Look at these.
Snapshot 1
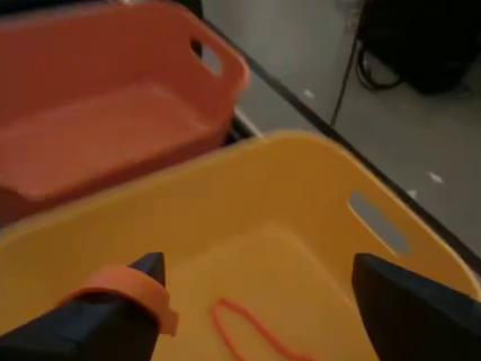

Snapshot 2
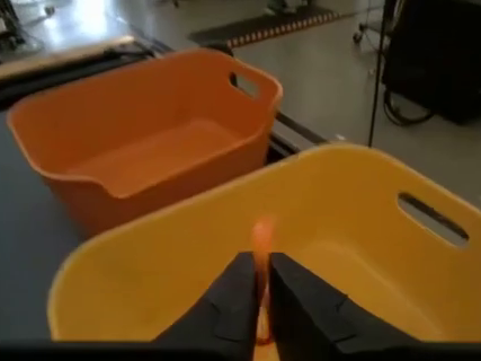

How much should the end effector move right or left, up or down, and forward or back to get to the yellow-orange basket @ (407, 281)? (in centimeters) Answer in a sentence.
Go 10.4 cm to the right, 7.3 cm down and 10.6 cm forward.
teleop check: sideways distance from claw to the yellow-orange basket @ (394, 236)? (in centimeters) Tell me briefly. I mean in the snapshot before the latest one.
Approximately 8.5 cm to the right.
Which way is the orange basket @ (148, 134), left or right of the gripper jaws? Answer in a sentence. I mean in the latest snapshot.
It's left for the orange basket @ (148, 134).
